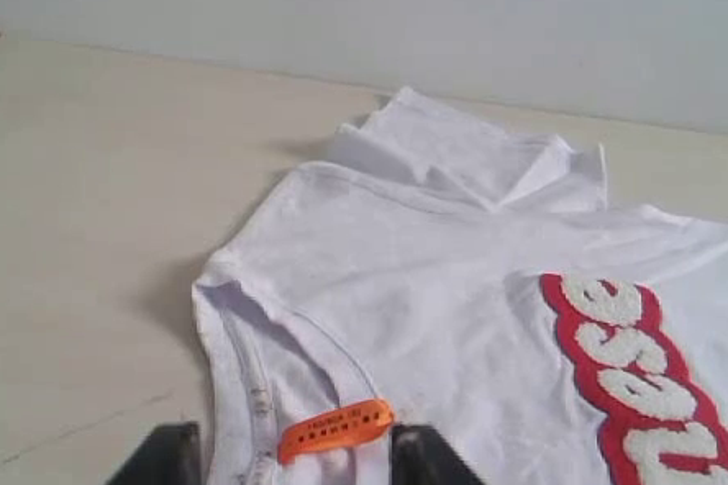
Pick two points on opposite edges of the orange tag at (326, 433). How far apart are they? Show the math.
Real span ≈ 5.1 cm
Edges: (278, 449), (393, 413)
Span in the image = sqrt((393 - 278)^2 + (449 - 413)^2) = 121 px
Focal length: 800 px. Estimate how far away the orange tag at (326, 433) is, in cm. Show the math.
Depth = focal length * real span / span in the image = 800 * 5.1 / 121 = 33.7 cm
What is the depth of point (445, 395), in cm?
38.3
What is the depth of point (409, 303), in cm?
43.7
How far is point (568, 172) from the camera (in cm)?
59.8
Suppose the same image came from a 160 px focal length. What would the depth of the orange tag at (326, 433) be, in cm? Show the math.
Depth = focal length * real span / span in the image = 160 * 5.1 / 121 = 6.7 cm
